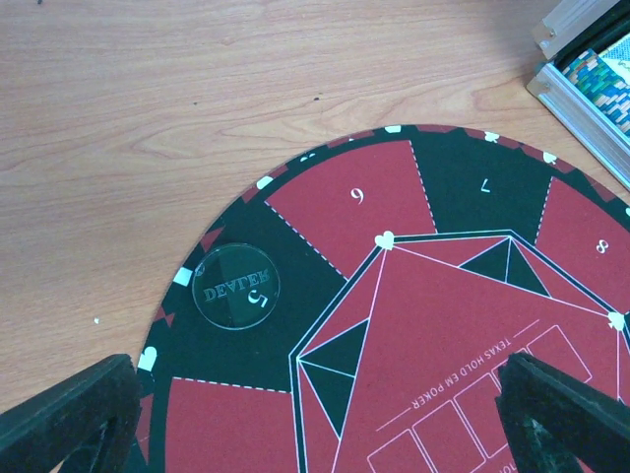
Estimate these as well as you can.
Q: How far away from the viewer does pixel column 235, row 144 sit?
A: 31.5 cm
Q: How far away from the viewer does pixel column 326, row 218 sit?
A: 30.3 cm
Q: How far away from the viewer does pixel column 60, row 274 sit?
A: 26.1 cm
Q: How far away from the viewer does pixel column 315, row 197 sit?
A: 30.7 cm
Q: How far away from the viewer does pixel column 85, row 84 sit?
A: 31.1 cm
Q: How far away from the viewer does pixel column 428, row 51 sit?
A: 38.3 cm
